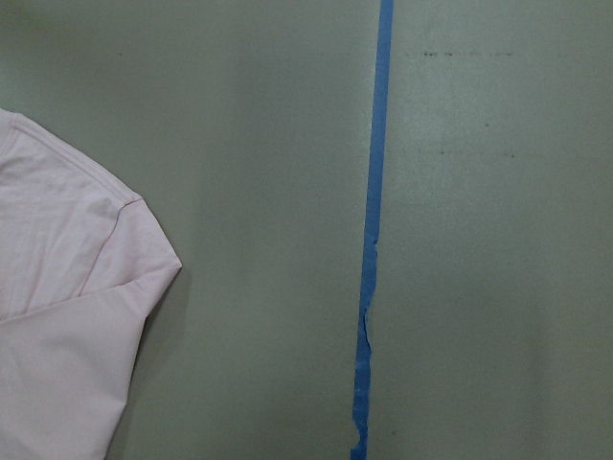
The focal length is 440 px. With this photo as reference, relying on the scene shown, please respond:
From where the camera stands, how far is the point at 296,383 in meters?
0.287

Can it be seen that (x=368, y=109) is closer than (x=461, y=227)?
No

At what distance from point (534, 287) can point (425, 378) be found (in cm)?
9.1

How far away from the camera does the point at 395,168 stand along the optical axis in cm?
31.5

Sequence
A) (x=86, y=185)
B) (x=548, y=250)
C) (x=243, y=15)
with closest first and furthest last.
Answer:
(x=548, y=250) → (x=86, y=185) → (x=243, y=15)

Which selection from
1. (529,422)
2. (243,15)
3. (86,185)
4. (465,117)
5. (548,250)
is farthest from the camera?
(243,15)

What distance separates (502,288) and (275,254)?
152mm

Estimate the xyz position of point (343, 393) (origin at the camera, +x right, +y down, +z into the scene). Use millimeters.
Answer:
(23, 105, 282)

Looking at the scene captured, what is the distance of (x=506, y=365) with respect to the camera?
0.275 meters

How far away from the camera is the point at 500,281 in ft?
0.945

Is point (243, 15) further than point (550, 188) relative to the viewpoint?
Yes

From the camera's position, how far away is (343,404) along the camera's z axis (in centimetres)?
28.1

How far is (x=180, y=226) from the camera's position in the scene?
325 mm

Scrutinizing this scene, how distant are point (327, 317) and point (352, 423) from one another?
2.63 inches

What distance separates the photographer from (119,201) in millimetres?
329

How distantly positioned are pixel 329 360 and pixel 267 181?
5.25 inches

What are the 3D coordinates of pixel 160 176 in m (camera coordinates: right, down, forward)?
(-0.112, -0.039, 0.336)

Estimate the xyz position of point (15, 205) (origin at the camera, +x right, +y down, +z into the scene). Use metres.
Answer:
(-0.227, -0.018, 0.344)

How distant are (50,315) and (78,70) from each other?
20.2 cm

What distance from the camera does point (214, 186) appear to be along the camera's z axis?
0.329 meters

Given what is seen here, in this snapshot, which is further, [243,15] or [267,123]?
[243,15]

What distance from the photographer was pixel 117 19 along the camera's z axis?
1.240 feet

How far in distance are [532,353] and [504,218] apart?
3.46 inches
